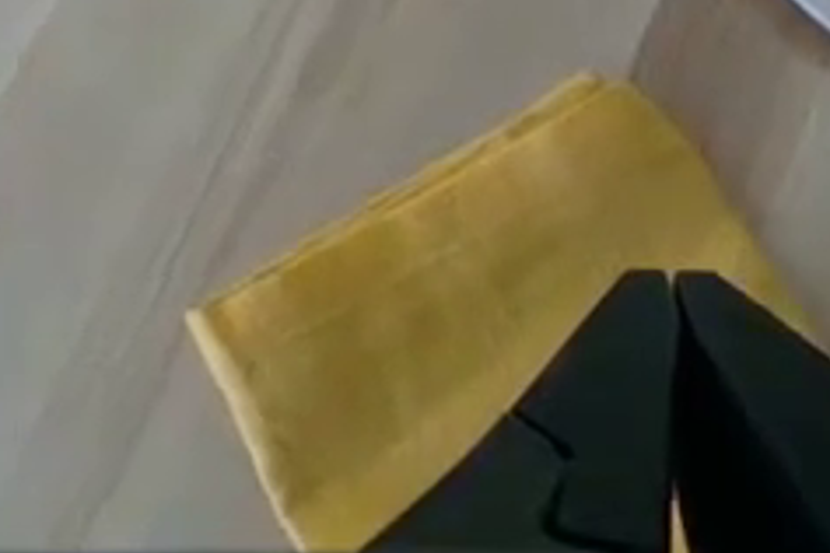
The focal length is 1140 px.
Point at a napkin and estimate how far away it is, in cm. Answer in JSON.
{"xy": [404, 369], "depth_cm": 24.3}
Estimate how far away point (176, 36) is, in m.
0.275
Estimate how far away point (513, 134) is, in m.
0.255
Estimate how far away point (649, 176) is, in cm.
25.2
